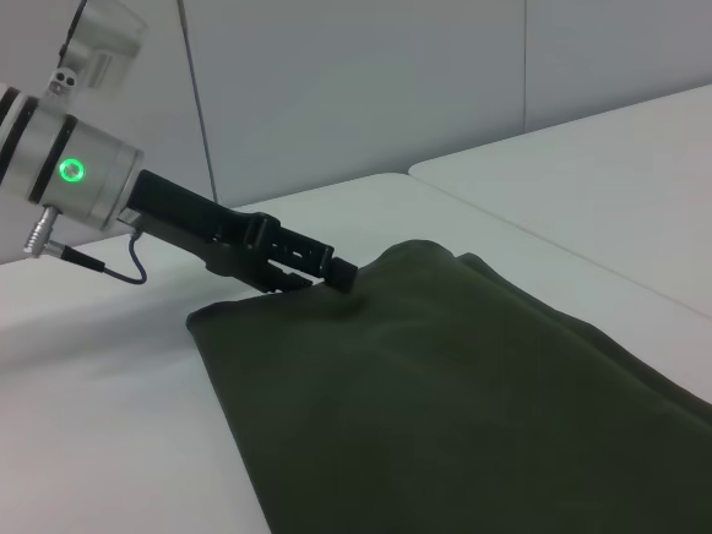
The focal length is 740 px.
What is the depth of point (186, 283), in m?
0.609
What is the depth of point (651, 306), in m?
0.493
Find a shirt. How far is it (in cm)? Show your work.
Pixel: (455, 388)
Edge pixels: (213, 387), (680, 387)
Size in pixels = 680 - 213 = 467 px
Physical size ≈ 26.8 cm
Distance = focal length × physical size / size in pixels = 740 × 26.8 / 467 = 42.5 cm
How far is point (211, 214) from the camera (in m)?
0.489
